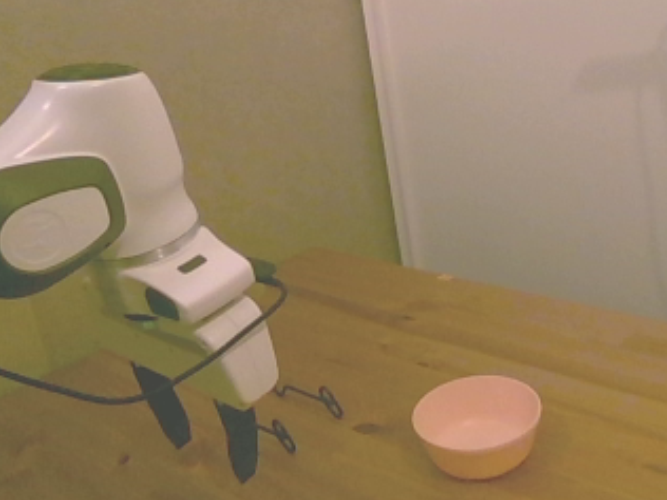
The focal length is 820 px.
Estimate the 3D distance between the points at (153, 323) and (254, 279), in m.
0.10
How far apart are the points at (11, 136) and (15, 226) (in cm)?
6.5
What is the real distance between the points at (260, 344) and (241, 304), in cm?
3.3
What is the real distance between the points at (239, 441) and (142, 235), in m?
0.19
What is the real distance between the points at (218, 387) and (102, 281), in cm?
11.5
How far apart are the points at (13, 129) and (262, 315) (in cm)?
21.1
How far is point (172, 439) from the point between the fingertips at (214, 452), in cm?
4.4
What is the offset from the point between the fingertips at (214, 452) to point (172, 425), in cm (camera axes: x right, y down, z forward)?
-4.0, -2.0, 1.1
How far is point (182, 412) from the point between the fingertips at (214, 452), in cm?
4.7
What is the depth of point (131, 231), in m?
0.58
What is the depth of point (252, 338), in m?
0.60
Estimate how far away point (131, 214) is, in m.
0.57
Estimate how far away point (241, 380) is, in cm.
59.0
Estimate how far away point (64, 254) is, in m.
0.52
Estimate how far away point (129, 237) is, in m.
0.58
